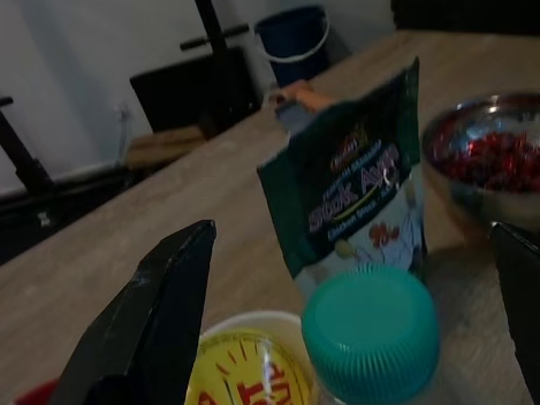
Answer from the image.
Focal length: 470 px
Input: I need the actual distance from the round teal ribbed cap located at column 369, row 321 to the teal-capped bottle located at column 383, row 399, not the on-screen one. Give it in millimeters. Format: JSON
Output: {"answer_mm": 18}
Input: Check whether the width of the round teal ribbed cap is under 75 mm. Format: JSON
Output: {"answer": true}
